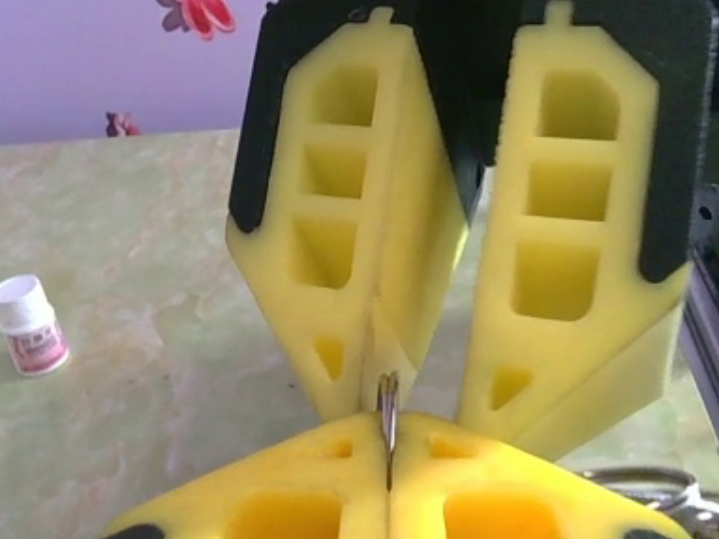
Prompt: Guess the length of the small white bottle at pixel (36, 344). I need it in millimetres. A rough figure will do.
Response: Maybe 57 millimetres.

